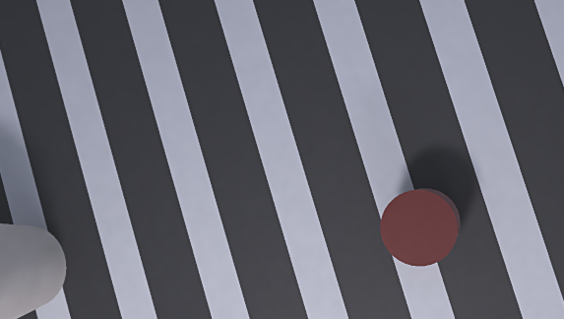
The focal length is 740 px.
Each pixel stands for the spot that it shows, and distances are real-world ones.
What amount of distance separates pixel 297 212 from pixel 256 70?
8.3 centimetres

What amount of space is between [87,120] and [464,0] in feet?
0.75

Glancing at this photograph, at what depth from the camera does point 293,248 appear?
410mm

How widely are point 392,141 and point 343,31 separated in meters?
0.07

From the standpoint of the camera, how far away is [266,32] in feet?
1.37

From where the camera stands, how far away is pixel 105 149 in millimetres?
441

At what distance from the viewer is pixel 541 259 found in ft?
1.23

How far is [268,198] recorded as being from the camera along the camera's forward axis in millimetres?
414

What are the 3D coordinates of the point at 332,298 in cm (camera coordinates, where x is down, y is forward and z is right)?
(7.6, 40.3, 2.7)

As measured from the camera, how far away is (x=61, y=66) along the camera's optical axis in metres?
0.45

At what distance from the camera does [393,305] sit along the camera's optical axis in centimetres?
39.5

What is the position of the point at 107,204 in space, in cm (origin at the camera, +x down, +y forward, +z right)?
(2.7, 44.0, -10.4)

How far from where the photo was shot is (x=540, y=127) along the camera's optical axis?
1.236 feet

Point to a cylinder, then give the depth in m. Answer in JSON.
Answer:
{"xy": [420, 226], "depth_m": 0.348}
